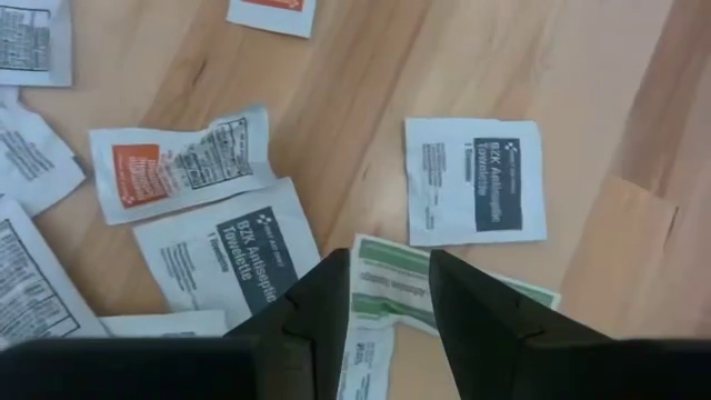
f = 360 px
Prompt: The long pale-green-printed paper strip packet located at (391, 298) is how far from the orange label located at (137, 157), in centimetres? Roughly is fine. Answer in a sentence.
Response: Taking depth into account, the orange label located at (137, 157) and the long pale-green-printed paper strip packet located at (391, 298) are 10 cm apart.

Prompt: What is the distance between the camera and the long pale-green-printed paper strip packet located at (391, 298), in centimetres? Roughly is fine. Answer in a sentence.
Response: Measured from the camera, the long pale-green-printed paper strip packet located at (391, 298) is 14 cm away.

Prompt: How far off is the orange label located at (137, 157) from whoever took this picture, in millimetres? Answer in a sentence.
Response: The orange label located at (137, 157) appears at a camera distance of 124 mm.

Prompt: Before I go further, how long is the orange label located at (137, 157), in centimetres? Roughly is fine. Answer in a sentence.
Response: Along its longest axis, the orange label located at (137, 157) measures 2 cm.

